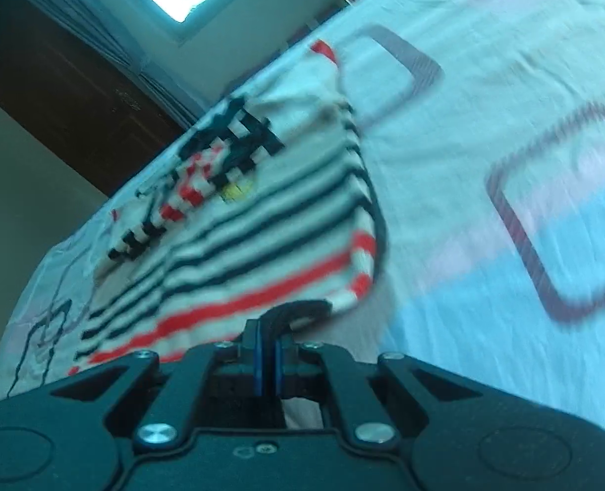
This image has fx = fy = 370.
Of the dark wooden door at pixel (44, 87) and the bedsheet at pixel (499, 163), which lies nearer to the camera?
The bedsheet
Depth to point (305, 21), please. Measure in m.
About 1.774 m
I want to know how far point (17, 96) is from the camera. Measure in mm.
About 1783 mm
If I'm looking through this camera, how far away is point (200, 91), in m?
About 1.982 m
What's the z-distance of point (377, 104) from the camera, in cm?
About 34.8 cm
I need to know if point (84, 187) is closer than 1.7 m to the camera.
No
